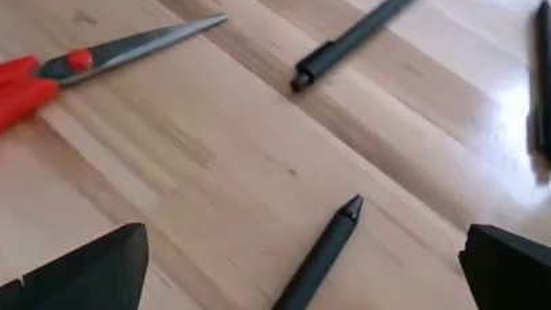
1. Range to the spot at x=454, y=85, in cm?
24.2 cm.
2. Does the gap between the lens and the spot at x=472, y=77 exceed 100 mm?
Yes.
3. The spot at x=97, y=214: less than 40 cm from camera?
Yes.
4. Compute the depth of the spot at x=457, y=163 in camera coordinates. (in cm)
21.0 cm.
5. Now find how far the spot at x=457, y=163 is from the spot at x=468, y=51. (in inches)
3.4 in.
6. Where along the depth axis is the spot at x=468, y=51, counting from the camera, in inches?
10.3 in.
